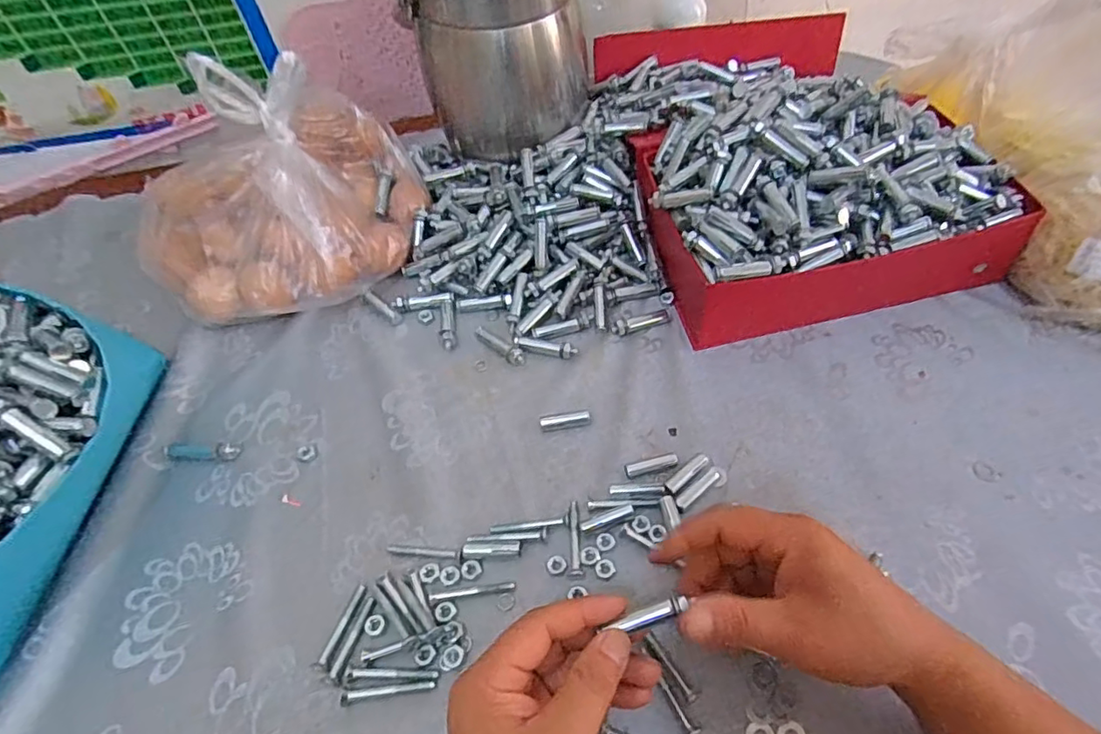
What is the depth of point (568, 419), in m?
0.450
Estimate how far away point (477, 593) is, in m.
0.381
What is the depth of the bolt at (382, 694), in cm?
35.0
